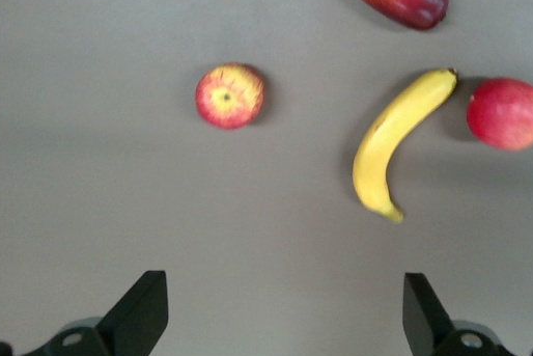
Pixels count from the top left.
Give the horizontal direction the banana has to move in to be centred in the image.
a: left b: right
a
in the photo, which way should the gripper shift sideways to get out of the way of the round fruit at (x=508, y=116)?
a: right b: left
b
